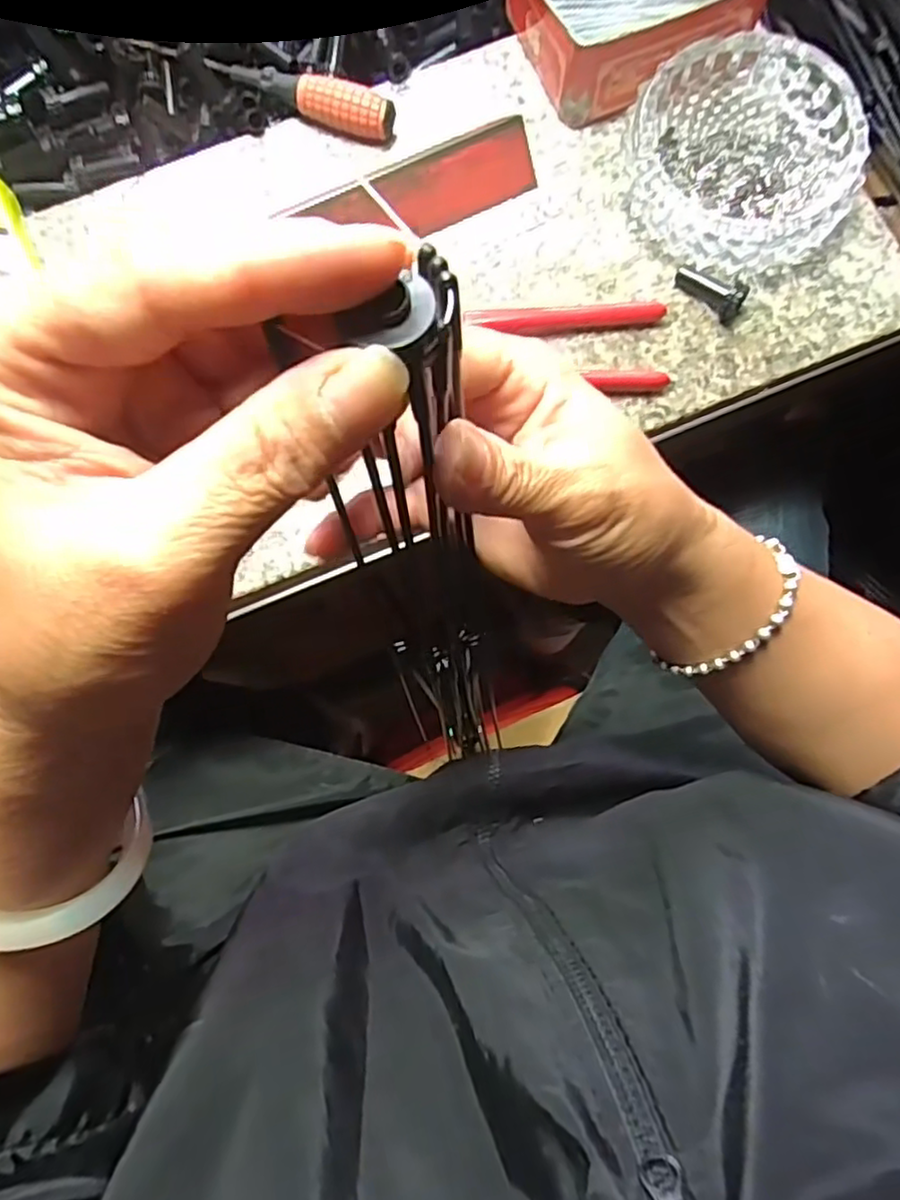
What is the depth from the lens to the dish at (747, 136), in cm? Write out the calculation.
Edge pixels: (623, 151), (870, 151)
Real span across the line of sight ~ 13.2 cm
Span in pixels = 870 - 623 = 247 px
Focal length ~ 680 px
Depth = focal length * real span / span in pixels = 680 * 13.2 / 247 = 36.3 cm
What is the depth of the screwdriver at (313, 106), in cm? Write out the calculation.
Edge pixels: (204, 62), (394, 126)
Real span across the line of sight ~ 11.4 cm
Span in pixels = sqrt((394 - 204)**2 + (126 - 62)**2) = 200 px
Depth = focal length * real span / span in pixels = 680 * 11.4 / 200 = 38.8 cm
